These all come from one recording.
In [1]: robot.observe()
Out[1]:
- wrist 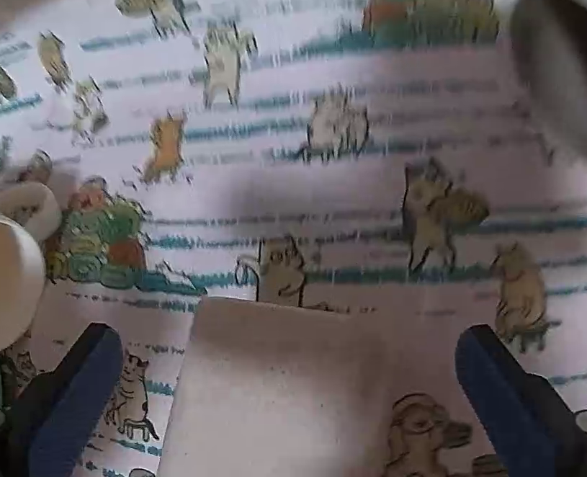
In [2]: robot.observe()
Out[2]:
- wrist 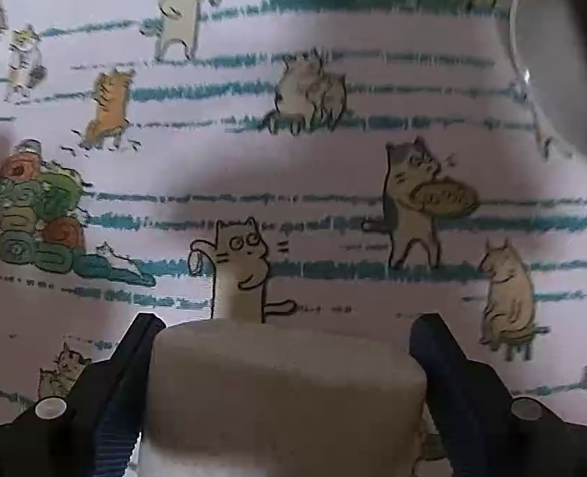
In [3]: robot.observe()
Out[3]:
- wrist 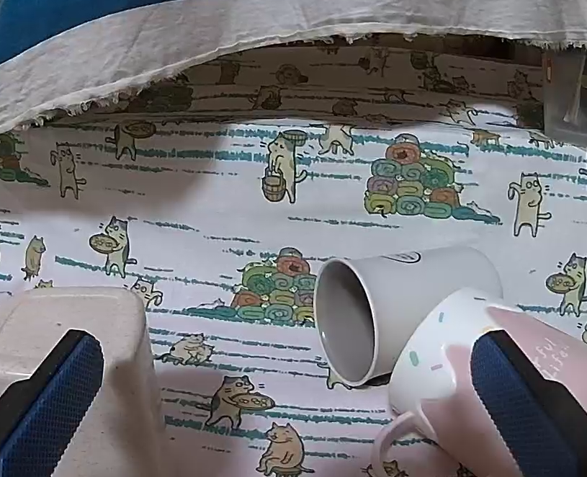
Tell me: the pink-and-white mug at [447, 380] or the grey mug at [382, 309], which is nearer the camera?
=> The pink-and-white mug
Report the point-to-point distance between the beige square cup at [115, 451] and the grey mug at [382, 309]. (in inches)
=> 6.2 inches
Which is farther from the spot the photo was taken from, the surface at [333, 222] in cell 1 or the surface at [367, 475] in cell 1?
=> The surface at [333, 222] in cell 1
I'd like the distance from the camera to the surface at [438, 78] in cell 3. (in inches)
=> 17.5 inches
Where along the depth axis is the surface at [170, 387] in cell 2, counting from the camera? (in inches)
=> 3.5 inches
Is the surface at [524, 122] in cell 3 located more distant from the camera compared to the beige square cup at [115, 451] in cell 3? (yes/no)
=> Yes
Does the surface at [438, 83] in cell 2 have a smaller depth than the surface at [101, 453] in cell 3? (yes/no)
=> No
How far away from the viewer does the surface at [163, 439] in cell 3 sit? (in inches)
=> 6.5 inches
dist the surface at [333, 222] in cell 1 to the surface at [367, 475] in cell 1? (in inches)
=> 4.4 inches
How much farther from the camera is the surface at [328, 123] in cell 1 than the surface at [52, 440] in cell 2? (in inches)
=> 5.6 inches
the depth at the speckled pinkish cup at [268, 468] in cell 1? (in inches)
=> 4.4 inches
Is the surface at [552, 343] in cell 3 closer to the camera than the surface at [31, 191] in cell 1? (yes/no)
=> Yes
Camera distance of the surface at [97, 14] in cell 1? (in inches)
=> 8.7 inches
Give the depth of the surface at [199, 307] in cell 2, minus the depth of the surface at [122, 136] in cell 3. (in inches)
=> -7.0 inches
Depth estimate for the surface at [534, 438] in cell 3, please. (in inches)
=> 2.9 inches
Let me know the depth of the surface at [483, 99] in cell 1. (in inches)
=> 7.7 inches
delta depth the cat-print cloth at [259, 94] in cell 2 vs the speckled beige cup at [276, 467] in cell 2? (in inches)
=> 3.9 inches
